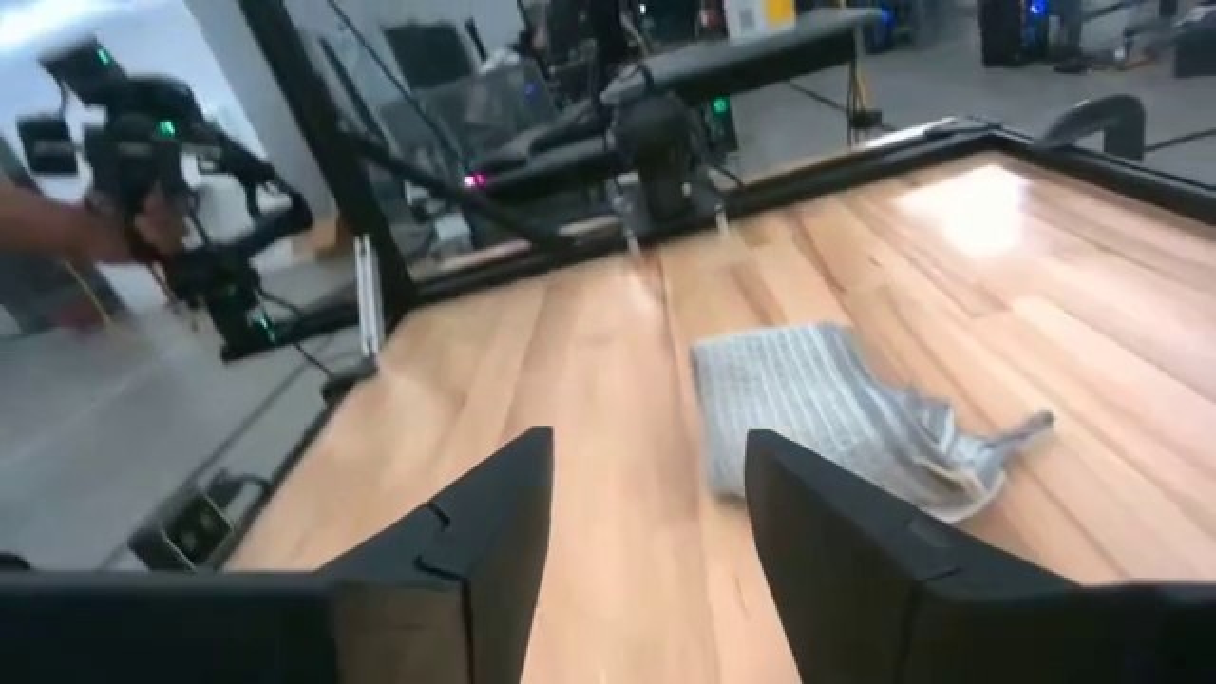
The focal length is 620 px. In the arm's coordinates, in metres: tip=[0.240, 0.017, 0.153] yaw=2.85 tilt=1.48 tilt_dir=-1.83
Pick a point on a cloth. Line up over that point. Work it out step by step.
Cloth: pixel (787, 380)
Spot straight below the gripper: below the picture
Offset right in the picture ≈ 0.051 m
Offset up in the picture ≈ 0.198 m
Picture right, in the arm's axes = (cos(yaw), sin(yaw)) = (cos(2.85), sin(2.85)) = (-0.958, 0.287)
Picture up, in the arm's axes = (-sin(yaw), cos(yaw)) = (-0.287, -0.958)
Move = offset right * picture right + offset up * picture up = 0.051 * (-0.958, 0.287) + 0.198 * (-0.287, -0.958) = (-0.106, -0.175) m
New position = tip + move = (0.240, 0.017) + (-0.106, -0.175) = (0.134, -0.158) m
Distance to move = sqrt((-0.106)^2 + (-0.175)^2) = 0.205 m
Lined up before moving (within 0.02 m)? 0.205 >= 0.02, so no
